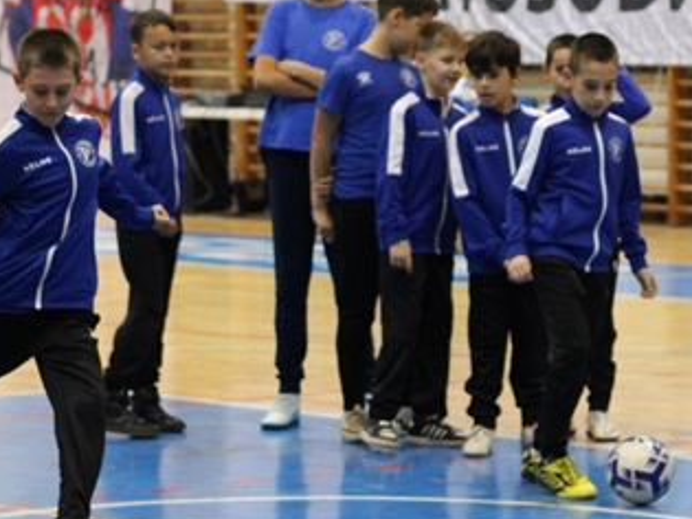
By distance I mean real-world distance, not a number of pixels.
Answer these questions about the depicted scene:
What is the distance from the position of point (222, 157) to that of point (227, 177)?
0.18m

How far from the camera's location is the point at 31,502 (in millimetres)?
8966

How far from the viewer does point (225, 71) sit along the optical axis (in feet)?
80.3

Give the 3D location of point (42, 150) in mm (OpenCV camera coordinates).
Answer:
(-883, -317, 7877)

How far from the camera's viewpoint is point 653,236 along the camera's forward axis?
67.6ft

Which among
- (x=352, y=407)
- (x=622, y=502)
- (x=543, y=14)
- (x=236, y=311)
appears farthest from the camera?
(x=543, y=14)

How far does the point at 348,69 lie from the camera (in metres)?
10.2

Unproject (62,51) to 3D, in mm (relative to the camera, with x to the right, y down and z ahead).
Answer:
(-815, -597, 7765)

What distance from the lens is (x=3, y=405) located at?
1161cm

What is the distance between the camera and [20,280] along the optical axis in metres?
7.79

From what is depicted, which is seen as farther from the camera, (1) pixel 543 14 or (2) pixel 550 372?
(1) pixel 543 14

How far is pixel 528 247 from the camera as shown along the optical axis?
926cm

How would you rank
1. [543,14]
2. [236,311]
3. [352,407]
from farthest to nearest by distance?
[543,14]
[236,311]
[352,407]

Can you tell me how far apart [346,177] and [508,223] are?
1.17 m

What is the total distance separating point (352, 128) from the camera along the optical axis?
10.2m

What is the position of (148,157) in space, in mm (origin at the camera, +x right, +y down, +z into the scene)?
(-769, -398, 10519)

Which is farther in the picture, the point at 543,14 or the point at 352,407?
the point at 543,14

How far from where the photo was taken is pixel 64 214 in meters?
7.85

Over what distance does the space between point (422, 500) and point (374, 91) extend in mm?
1890

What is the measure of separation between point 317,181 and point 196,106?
42.0ft

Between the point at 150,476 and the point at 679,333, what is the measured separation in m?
5.07

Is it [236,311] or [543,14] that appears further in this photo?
[543,14]

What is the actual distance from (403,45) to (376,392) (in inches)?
51.6
